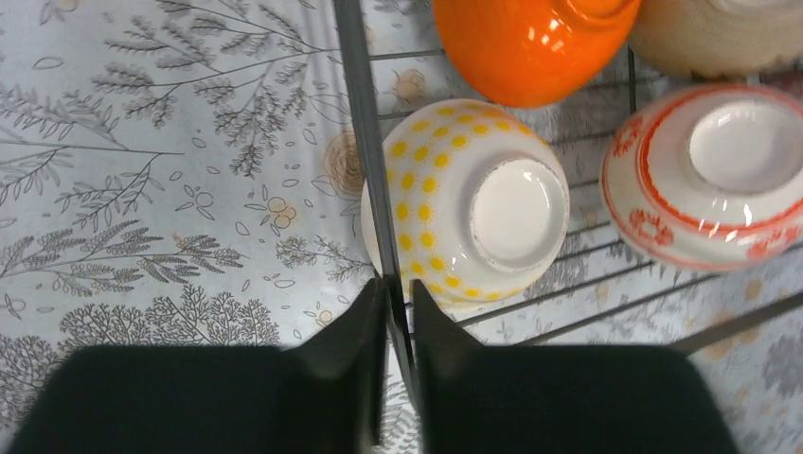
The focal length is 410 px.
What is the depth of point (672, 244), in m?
0.22
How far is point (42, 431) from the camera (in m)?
0.03
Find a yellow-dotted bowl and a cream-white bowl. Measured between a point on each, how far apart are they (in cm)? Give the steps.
Yellow-dotted bowl: at (477, 186), depth: about 18.0 cm
Cream-white bowl: at (701, 175), depth: about 19.8 cm
Offset across the image: about 11.3 cm
Depth offset = 19.8 - 18.0 = 1.8 cm
Distance = sqrt(offset across the image^2 + depth offset^2) = sqrt(11.3^2 + 1.8^2) = 11.4 cm
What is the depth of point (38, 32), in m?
0.18
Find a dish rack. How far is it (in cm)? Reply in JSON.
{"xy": [737, 323], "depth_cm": 37.5}
